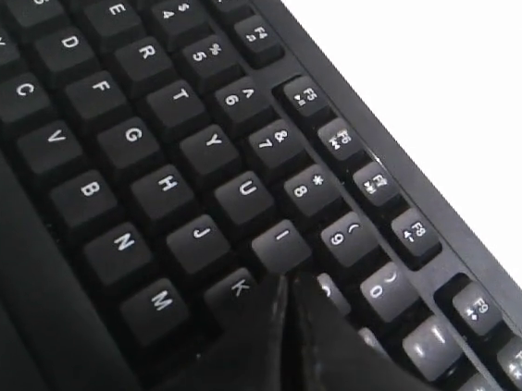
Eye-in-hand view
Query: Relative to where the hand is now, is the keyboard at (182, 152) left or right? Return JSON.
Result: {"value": "left"}
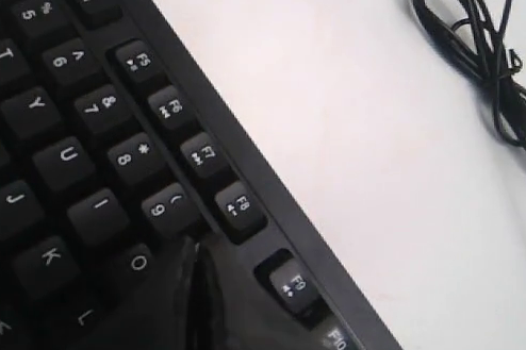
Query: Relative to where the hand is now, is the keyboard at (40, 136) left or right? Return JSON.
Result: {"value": "left"}
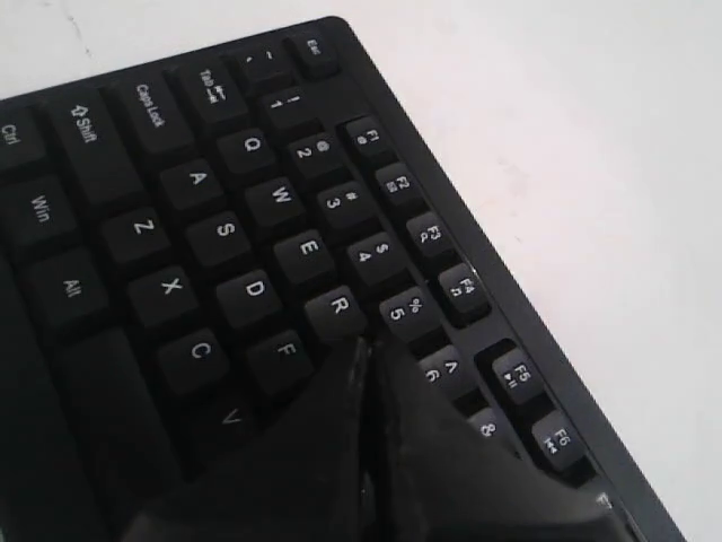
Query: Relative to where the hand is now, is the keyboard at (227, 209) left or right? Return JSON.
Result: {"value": "left"}
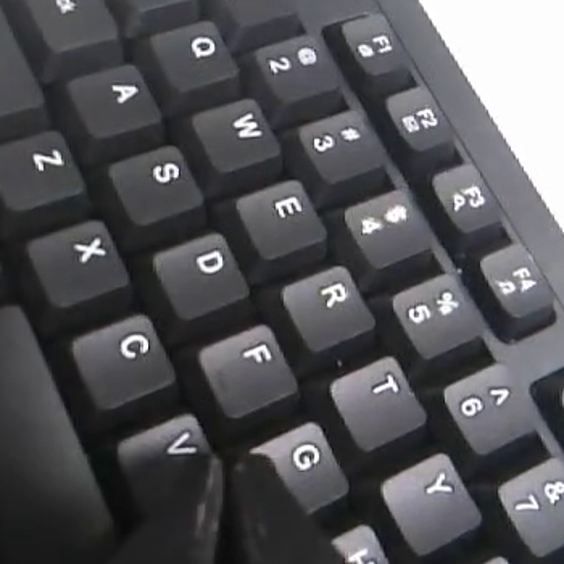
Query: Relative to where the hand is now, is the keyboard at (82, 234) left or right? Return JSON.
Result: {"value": "left"}
